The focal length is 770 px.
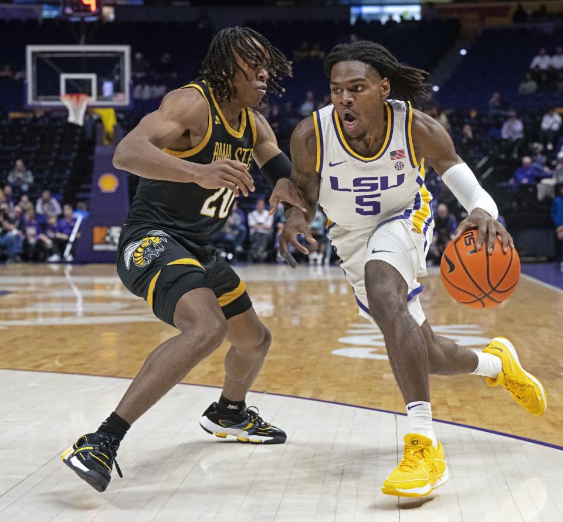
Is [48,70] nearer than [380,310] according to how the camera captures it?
No

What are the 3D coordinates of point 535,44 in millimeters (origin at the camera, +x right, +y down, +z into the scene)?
(7907, -6749, 23938)

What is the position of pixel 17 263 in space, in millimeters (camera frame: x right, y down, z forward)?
(-5469, 49, 15969)

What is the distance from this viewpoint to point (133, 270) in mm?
3119

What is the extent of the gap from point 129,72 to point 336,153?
14.0m

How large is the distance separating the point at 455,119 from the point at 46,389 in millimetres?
16331

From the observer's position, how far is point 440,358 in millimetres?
3426

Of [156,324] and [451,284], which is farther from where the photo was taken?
[156,324]

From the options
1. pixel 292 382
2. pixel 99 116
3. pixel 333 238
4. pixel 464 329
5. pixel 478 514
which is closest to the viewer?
pixel 478 514

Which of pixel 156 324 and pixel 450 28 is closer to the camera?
pixel 156 324

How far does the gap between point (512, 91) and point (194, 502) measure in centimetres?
2214

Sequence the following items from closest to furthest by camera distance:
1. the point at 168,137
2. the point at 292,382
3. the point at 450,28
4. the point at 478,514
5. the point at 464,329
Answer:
the point at 478,514, the point at 168,137, the point at 292,382, the point at 464,329, the point at 450,28

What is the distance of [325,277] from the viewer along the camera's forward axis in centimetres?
1239

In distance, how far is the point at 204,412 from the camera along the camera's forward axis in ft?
12.1

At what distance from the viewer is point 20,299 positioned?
951cm

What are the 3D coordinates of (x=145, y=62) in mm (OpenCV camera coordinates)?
(-4154, -6082, 23547)

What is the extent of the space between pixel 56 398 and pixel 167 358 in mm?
1718

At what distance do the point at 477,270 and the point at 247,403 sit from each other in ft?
5.47

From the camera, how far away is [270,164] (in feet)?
12.0

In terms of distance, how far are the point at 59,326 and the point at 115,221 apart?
8541 mm

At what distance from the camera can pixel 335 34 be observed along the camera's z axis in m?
25.5

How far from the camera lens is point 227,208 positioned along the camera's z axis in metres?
3.46

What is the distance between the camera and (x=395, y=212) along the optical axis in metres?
3.41
